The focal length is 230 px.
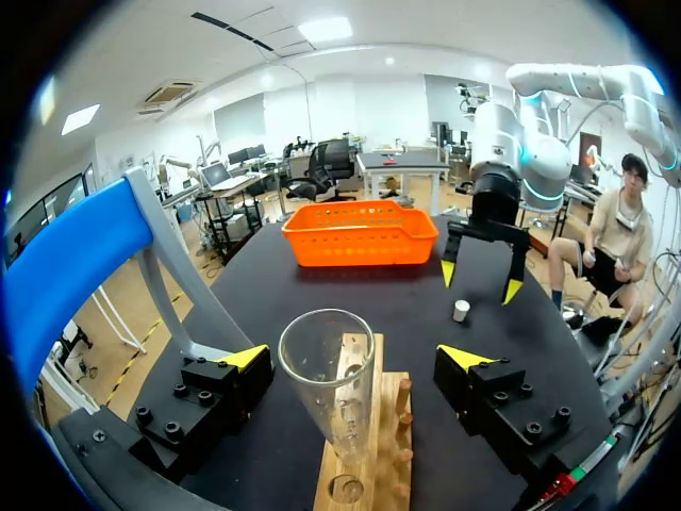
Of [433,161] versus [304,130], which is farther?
[304,130]

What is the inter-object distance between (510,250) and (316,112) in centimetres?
525.8

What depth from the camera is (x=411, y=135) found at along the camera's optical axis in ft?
14.109

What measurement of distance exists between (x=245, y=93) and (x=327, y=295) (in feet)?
18.514

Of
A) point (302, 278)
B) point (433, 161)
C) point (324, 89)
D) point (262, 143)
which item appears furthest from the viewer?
point (262, 143)

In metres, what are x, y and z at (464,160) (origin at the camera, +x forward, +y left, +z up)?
(3.748, -2.252, 2.118)

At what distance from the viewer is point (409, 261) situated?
0.429 meters

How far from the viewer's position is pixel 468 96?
1.454 metres

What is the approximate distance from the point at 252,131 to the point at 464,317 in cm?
601.6

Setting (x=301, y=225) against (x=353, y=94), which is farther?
(x=353, y=94)

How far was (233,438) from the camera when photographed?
173 mm

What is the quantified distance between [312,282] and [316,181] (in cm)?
195.1

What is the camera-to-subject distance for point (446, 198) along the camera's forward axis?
3.212 metres

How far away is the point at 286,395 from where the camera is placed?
22.7cm

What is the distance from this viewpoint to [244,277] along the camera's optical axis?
0.441 m

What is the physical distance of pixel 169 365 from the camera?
24.6 centimetres

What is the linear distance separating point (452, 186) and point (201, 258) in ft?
14.112

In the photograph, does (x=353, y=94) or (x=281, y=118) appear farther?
(x=281, y=118)

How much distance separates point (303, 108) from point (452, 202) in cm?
391.1

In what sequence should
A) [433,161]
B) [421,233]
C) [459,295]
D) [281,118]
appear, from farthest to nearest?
[281,118]
[433,161]
[421,233]
[459,295]

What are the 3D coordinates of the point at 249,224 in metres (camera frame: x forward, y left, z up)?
(2.434, 1.198, 0.496)

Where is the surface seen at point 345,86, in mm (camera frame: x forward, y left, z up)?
(3738, 136, 3873)

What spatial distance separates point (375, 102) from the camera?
3.944 metres
